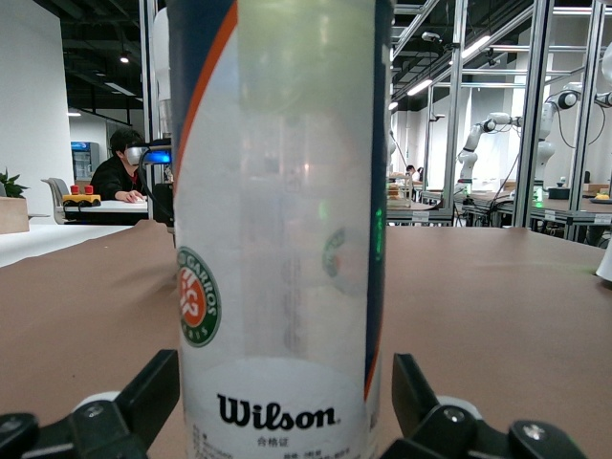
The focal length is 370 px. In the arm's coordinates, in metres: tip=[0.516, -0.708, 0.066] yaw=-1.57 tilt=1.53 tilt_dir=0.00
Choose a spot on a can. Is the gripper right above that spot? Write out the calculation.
Can: at (279, 81)
Spot straight below the gripper: below the picture
Error right in the picture ≈ 0.003 m
Error up in the picture ≈ -0.060 m, ignoring height (the point only appears above the landing spot because of the viewpoint)
Picture right, in the arm's axes = (cos(yaw), sin(yaw)) = (cos(-1.57), sin(-1.57)) = (0.001, -1.000)
Picture up, in the arm's axes = (-sin(yaw), cos(yaw)) = (1.000, 0.001)
Move = error right × picture right + error up × picture up = 0.003 × (0.001, -1.000) + (-0.060) × (1.000, 0.001) = (-0.060, -0.003) m
Goal = tip + move = (0.516, -0.708) + (-0.060, -0.003) = (0.456, -0.711) m
Distance to move = √((-0.060)² + (-0.003)²) = 0.060 m
Lined up (within 0.02 m)? 0.060 ≥ 0.02, so no
